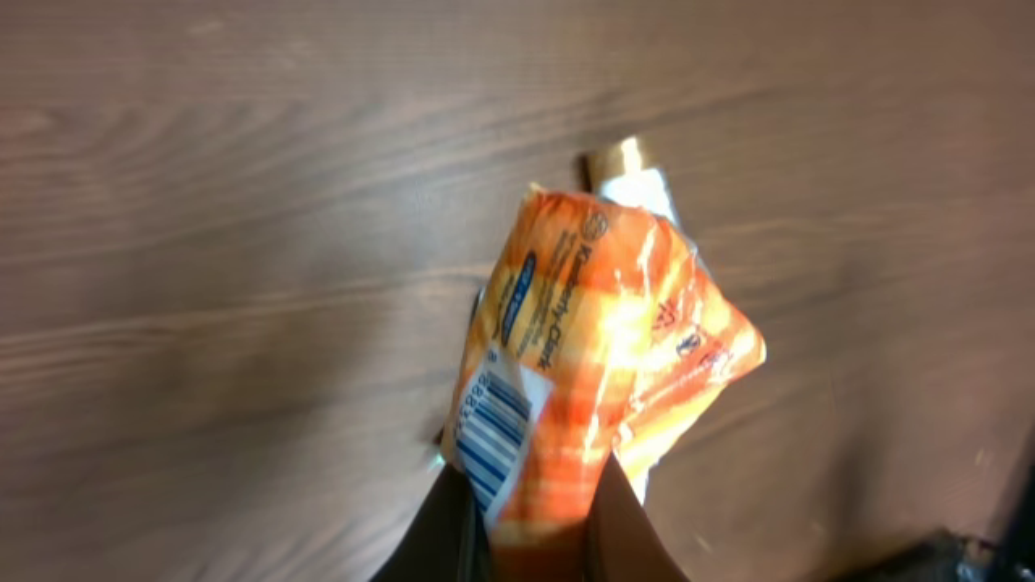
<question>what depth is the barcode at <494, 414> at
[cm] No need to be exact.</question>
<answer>I'd estimate 7 cm.</answer>
